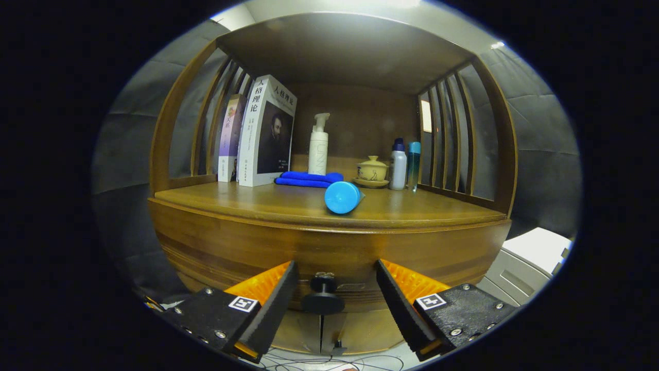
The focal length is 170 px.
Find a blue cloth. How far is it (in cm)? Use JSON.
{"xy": [294, 178], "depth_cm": 34.3}
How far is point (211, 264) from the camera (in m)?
0.140
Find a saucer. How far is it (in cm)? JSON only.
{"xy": [369, 183], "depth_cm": 36.9}
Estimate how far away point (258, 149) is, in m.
0.288
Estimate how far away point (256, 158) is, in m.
0.284
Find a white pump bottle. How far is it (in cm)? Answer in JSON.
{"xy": [319, 135], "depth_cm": 37.4}
